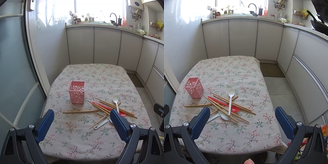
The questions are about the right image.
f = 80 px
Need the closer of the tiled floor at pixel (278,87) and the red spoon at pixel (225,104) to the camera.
The red spoon
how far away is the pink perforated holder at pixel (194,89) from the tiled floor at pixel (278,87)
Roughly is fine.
0.90 metres
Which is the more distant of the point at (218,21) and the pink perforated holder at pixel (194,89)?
The point at (218,21)
